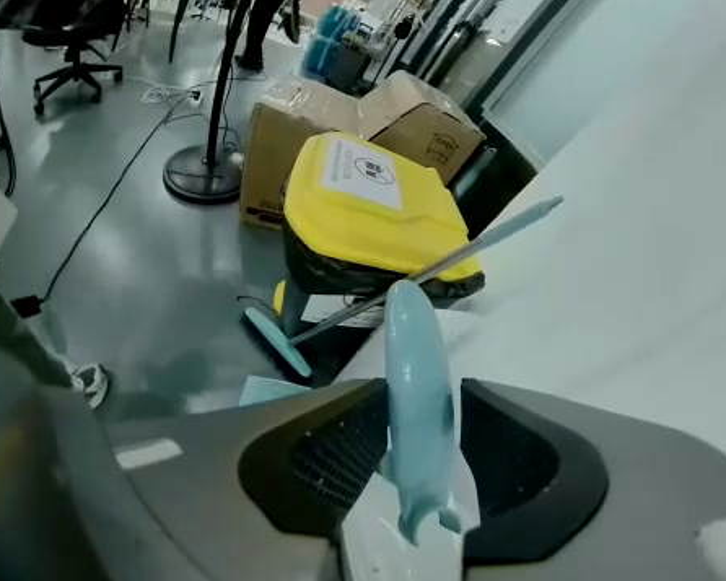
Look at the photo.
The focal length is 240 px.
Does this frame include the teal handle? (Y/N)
Y
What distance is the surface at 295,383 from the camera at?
69.4 cm
